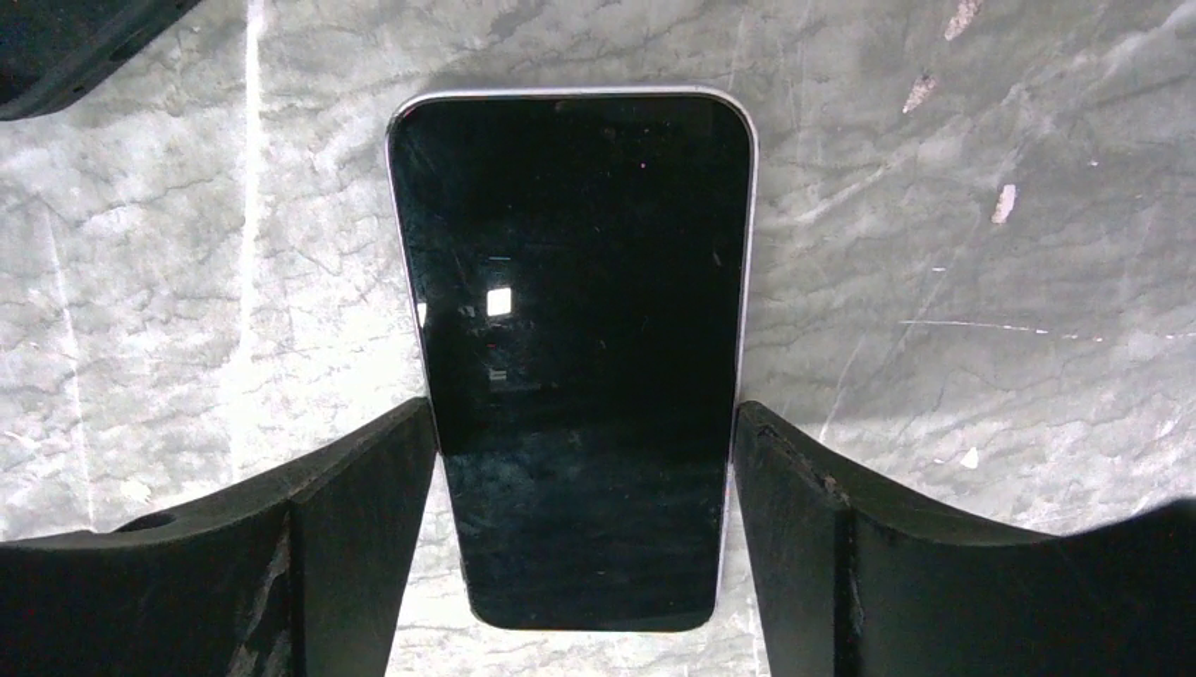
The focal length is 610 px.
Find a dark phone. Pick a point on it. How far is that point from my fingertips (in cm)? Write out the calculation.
Where the fingertips would meet: pixel (585, 413), depth ≈ 14.9 cm
Dark phone: pixel (574, 196), depth ≈ 12.1 cm
Forward = object depth - fingertip depth = 12.1 - 14.9 = -2.8 cm
Right of the fingertips ≈ -0.1 cm
Down from the fingertips ≈ -4.6 cm
Straight-line distance = √(forward² + right² + down²) = √((-2.8)² + (-0.1)² + (-4.6)²) = 5.4 cm
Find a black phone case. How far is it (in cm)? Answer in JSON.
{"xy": [55, 98], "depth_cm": 11.7}
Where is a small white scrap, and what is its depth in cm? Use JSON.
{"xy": [1007, 198], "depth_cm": 12.8}
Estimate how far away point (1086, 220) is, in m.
0.130
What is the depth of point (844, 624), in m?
0.078
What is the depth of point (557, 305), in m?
0.132
